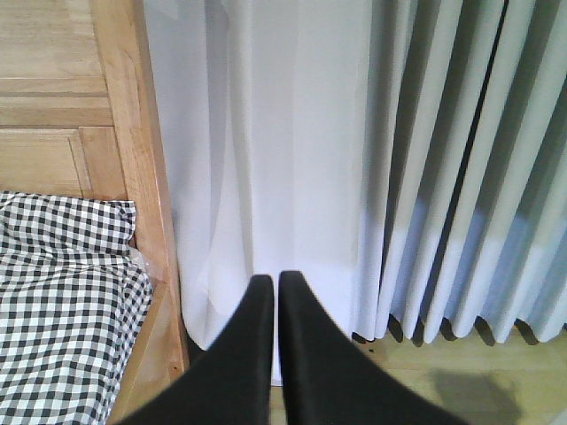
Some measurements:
| camera proximity the spot at pixel <266, 212> vs the spot at pixel <32, 105> | The spot at pixel <32, 105> |
| the spot at pixel <149, 232>/the spot at pixel <307, 381> farther from lens | The spot at pixel <149, 232> |
| distance camera to the spot at pixel <265, 391> | 68 millimeters |
| the spot at pixel <376, 81> depth | 923 millimeters |
